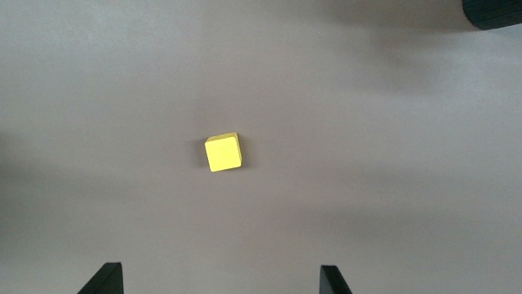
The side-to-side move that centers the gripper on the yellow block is 0.9 in to the left.
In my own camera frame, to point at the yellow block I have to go up.
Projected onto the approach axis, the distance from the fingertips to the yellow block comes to 14.5 in.
